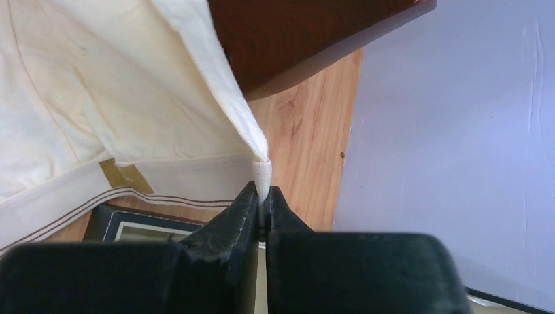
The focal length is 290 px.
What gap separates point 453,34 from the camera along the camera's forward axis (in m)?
0.425

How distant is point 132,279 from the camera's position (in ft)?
0.102

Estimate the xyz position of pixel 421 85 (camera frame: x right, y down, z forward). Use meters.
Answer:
(0.216, -0.108, 0.437)

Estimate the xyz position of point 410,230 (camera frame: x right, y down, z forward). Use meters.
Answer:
(0.179, 0.100, 0.393)

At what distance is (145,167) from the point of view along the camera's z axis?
213 millimetres

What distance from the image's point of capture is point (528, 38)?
0.358m

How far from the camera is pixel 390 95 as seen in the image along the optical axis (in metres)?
0.469

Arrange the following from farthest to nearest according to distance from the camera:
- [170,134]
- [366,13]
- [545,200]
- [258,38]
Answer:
[545,200]
[258,38]
[170,134]
[366,13]

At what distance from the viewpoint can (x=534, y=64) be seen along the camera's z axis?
0.346 metres

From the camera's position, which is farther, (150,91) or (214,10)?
(214,10)

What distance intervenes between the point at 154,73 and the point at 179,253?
7.41 inches

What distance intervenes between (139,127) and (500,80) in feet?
1.377

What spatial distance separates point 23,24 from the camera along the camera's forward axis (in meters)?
0.191

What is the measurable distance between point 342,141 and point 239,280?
1.447ft

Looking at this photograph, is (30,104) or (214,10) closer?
(30,104)

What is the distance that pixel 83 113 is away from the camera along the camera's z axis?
0.209 meters

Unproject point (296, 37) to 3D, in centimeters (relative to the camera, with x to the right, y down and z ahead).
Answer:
(1.5, -9.0, 22.0)

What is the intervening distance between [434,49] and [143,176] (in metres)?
0.440

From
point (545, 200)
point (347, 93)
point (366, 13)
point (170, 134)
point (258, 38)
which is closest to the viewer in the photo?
point (366, 13)

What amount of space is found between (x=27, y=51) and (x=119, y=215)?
12.7cm

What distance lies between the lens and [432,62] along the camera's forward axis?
434 millimetres

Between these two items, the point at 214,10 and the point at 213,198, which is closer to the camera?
the point at 213,198

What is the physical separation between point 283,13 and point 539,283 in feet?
1.176
